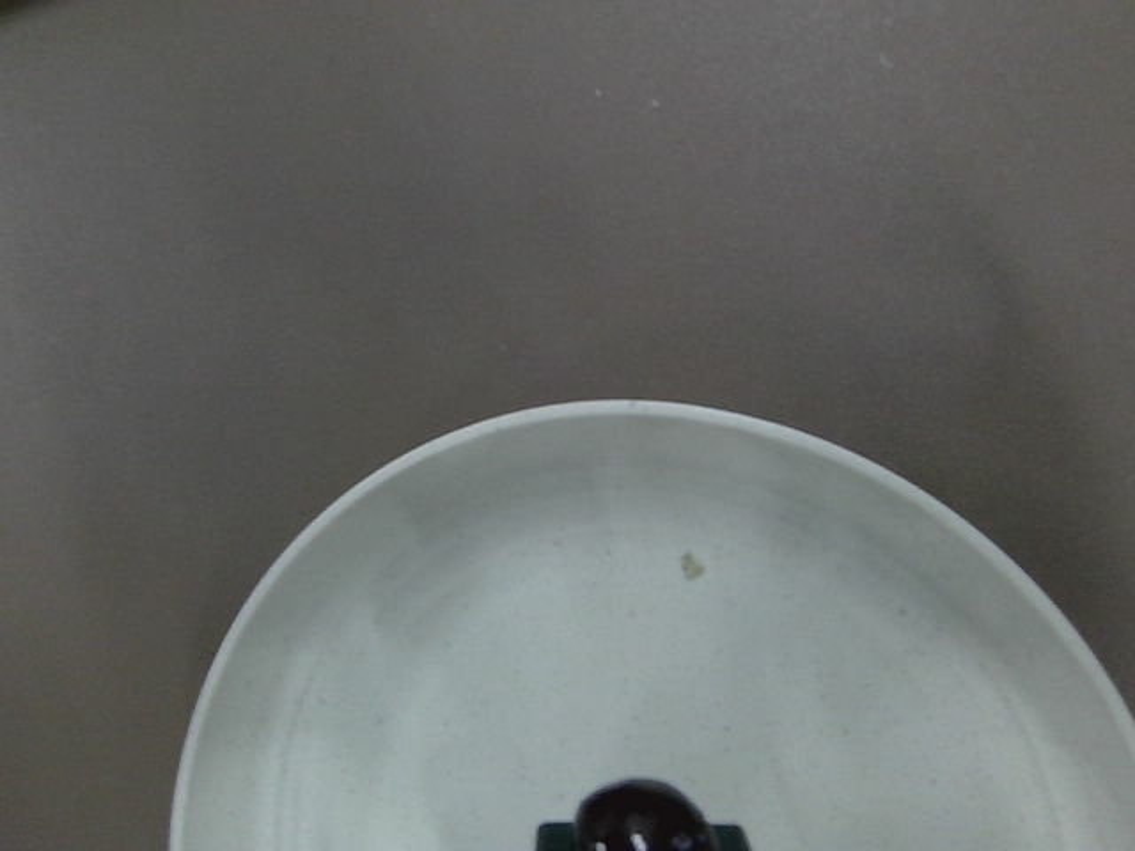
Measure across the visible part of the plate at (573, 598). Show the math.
Real size ≈ 16.5 cm
Edges: (234, 625), (1068, 625)
Size in pixels = 1068 - 234 = 834 px
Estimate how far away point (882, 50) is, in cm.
18.7
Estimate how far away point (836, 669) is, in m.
0.174
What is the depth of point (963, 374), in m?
0.178
